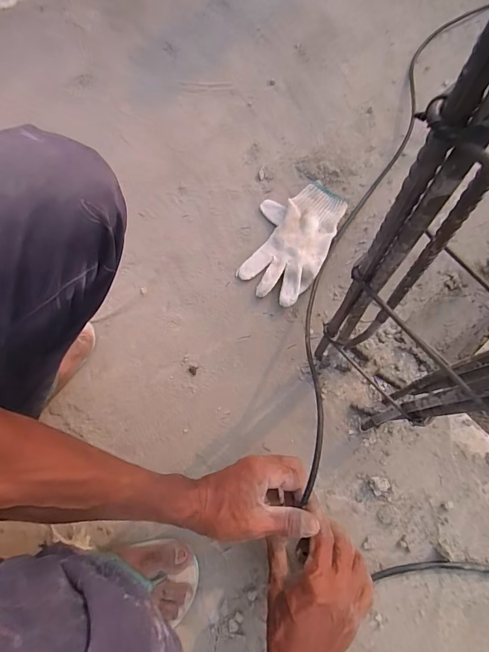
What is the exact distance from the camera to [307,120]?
2.240ft

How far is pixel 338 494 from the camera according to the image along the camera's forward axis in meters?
0.522

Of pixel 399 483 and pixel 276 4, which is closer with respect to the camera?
pixel 399 483

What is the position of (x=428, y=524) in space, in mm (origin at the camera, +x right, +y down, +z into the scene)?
(241, 259, 501)

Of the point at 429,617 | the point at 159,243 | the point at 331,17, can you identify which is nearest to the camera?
the point at 429,617

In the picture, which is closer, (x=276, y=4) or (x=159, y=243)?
(x=159, y=243)

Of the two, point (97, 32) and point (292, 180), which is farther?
point (97, 32)

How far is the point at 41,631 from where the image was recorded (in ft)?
0.487

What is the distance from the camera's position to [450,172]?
0.503ft

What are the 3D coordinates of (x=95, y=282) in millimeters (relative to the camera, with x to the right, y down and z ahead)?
(-123, -37, 309)

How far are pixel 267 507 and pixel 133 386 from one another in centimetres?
28.8

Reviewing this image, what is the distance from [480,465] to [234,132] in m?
0.679

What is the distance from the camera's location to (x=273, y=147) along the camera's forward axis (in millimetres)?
672

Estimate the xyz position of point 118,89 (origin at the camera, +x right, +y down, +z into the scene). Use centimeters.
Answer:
(-26.3, -49.3, 76.3)

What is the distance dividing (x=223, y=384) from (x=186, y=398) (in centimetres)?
6.0

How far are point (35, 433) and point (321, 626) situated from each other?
32.5cm

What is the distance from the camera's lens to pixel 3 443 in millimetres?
290

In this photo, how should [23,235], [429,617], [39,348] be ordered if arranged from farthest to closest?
[429,617] → [39,348] → [23,235]

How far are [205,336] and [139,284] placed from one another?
14.8 cm

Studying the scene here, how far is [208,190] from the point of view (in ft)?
2.171

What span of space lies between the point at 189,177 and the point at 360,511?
60.2cm

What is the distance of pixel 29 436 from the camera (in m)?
0.303

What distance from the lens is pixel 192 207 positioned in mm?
661
